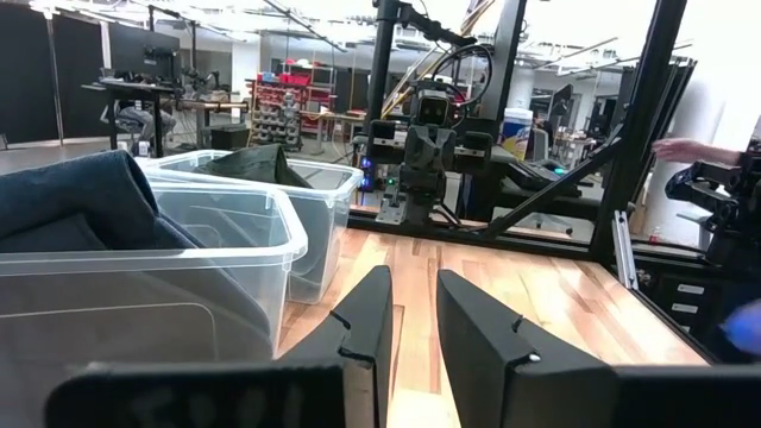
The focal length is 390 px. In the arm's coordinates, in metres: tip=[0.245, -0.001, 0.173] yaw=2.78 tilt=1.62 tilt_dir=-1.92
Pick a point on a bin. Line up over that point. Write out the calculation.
Bin: pixel (321, 202)
Where the gripper would land: below the image
Error right in the image: about -0.080 m
Error up in the image: about 0.343 m
Image right, in the arm's axes = (cos(yaw), sin(yaw)) = (cos(2.78), sin(2.78)) = (-0.935, 0.354)
Image up, in the arm's axes = (-sin(yaw), cos(yaw)) = (-0.354, -0.935)
Move = error right * image right + error up * image up = -0.080 * (-0.935, 0.354) + 0.343 * (-0.354, -0.935) = (-0.047, -0.349) m
Target = tip + move = (0.245, -0.001) + (-0.047, -0.349) = (0.198, -0.350) m
Length of the move = sqrt((-0.047)^2 + (-0.349)^2) = 0.352 m
Lined up to begin with (within 0.02 m)? 0.352 >= 0.02, so no
